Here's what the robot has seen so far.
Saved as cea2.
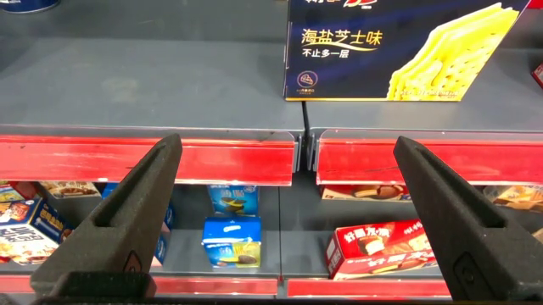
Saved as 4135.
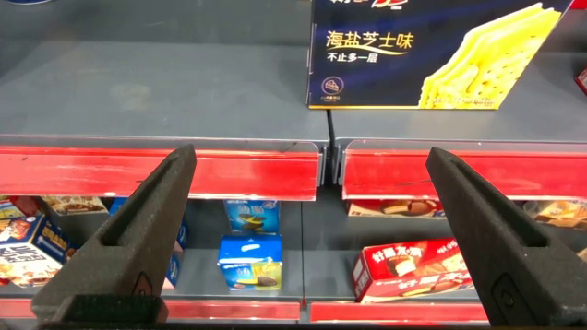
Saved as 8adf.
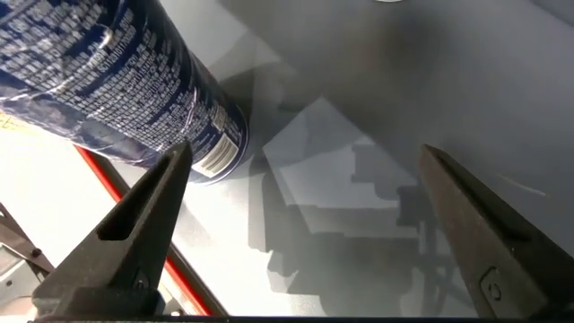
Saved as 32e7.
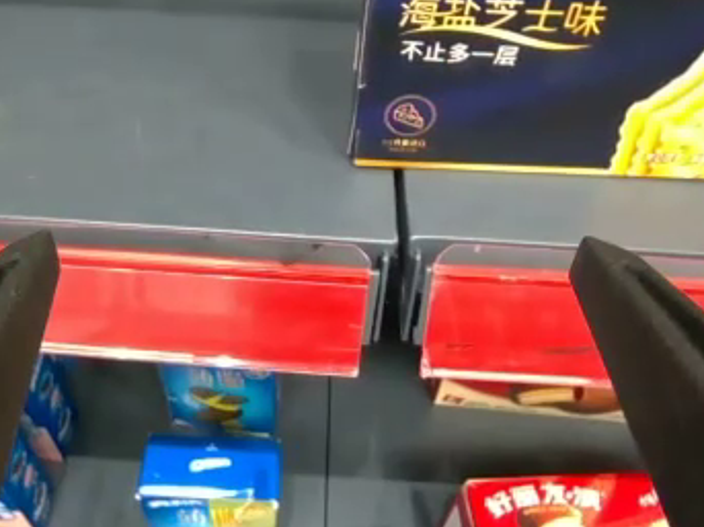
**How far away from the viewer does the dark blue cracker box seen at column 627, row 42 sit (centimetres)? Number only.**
20.7

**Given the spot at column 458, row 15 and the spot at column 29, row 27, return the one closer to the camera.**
spot at column 458, row 15

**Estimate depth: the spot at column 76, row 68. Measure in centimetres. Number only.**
27.2

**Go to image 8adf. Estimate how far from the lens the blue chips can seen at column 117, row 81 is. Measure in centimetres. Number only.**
8.7

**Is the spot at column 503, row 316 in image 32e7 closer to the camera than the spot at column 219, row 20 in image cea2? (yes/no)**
yes

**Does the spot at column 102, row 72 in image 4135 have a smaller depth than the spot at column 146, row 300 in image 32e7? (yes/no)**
no

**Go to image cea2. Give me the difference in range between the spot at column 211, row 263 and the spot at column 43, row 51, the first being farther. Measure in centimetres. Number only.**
19.5

